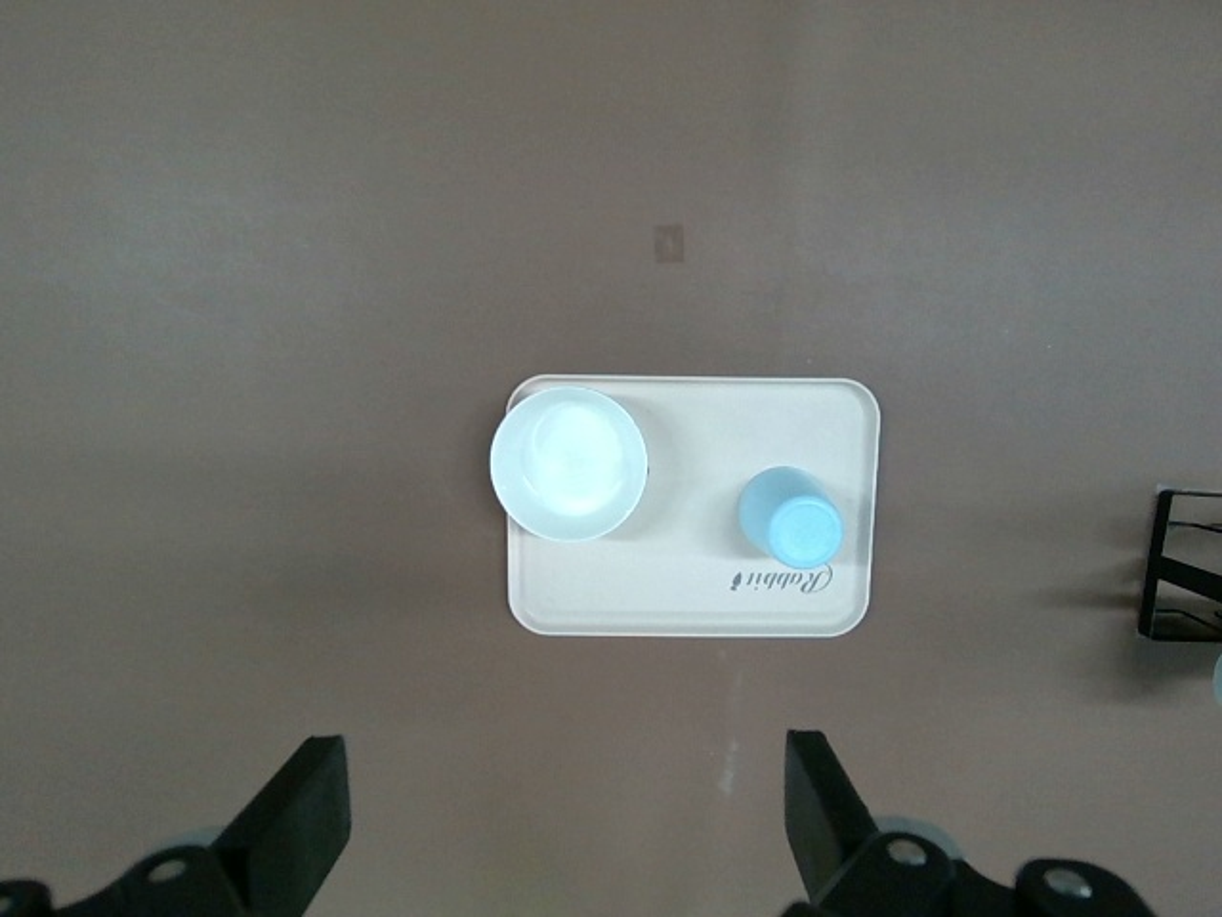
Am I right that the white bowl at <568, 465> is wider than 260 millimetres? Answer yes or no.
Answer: No
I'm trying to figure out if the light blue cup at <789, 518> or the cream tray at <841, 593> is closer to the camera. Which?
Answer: The light blue cup
